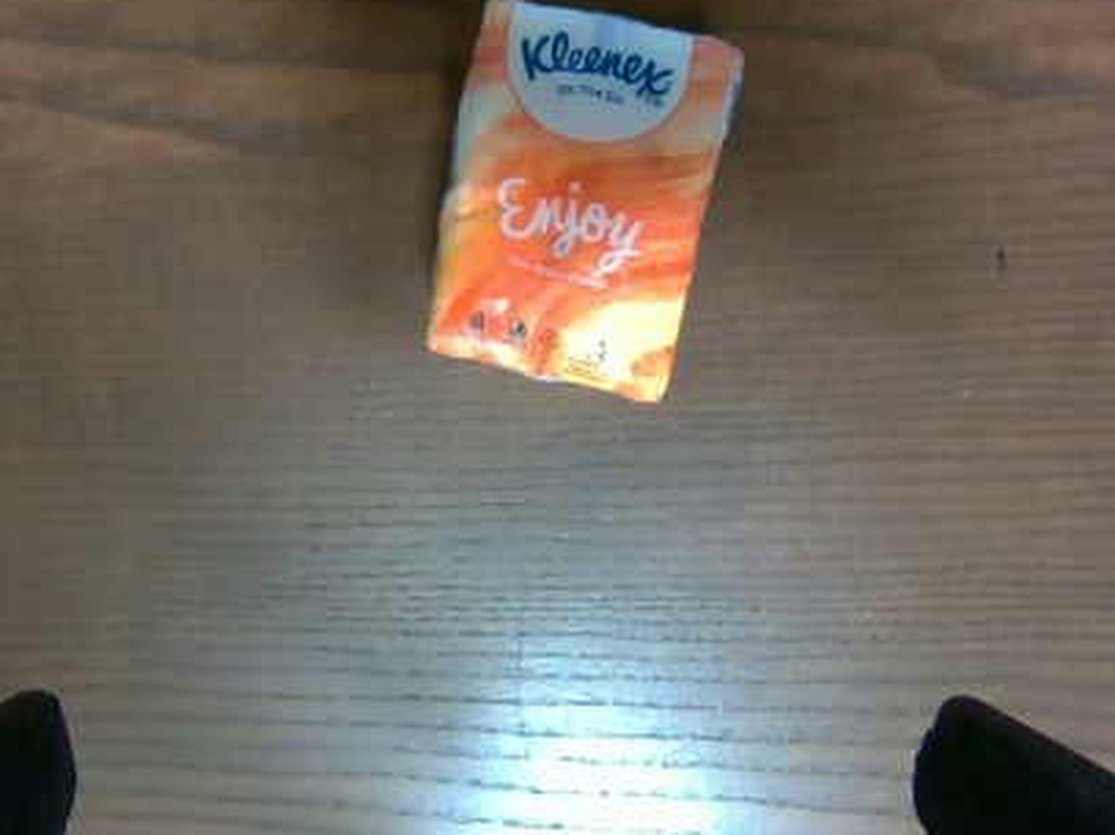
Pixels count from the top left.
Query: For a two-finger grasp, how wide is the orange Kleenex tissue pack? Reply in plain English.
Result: I'd put it at 5.2cm.
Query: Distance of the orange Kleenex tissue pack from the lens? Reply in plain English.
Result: About 17.6cm from the camera.
